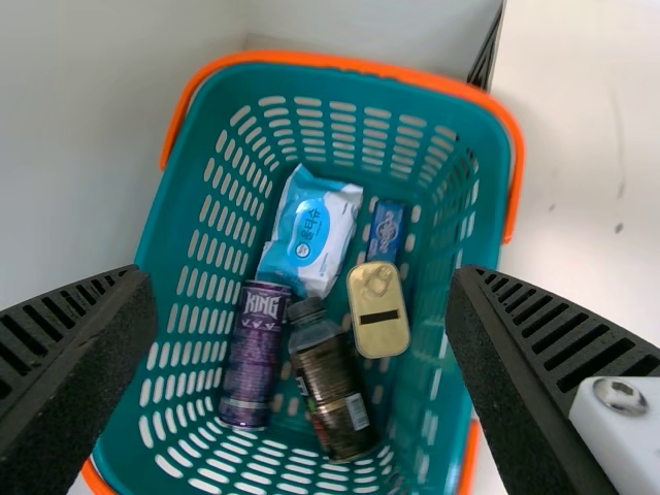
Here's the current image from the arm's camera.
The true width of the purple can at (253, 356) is 0.05 m.
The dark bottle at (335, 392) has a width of 0.06 m.
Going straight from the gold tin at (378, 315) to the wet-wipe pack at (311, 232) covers 0.12 m.
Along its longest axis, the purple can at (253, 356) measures 0.15 m.
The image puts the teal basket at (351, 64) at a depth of 0.34 m.
